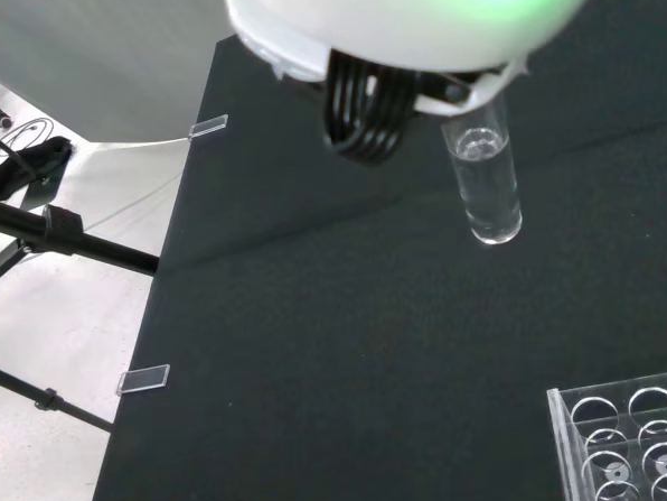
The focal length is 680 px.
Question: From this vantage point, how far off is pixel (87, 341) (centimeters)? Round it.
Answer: roughly 160 centimeters

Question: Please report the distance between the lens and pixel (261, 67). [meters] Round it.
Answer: roughly 0.73 meters

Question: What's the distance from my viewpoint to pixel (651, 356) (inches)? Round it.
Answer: roughly 15 inches

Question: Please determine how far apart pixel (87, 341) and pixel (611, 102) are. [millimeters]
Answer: roughly 1386 millimeters

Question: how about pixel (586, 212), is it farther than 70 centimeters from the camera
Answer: no

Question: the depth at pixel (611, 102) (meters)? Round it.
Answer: roughly 0.49 meters

